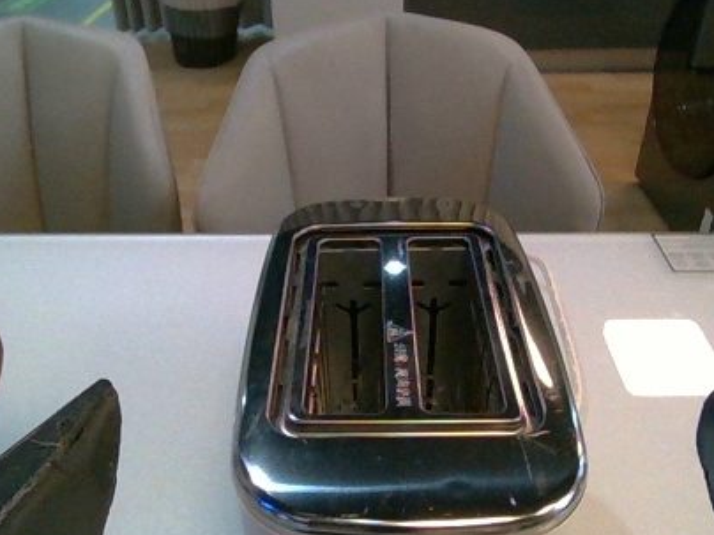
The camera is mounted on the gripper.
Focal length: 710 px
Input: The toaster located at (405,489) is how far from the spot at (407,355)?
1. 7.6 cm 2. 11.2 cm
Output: 1. 7.6 cm
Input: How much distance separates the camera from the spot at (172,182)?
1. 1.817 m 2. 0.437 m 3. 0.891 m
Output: 3. 0.891 m
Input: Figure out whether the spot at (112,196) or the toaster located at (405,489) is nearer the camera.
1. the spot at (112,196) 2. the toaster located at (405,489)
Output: 2. the toaster located at (405,489)
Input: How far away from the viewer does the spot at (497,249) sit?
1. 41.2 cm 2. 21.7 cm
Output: 1. 41.2 cm
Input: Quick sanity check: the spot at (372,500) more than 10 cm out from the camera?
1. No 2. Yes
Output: 2. Yes
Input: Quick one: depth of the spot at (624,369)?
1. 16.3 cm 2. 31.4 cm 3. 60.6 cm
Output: 3. 60.6 cm
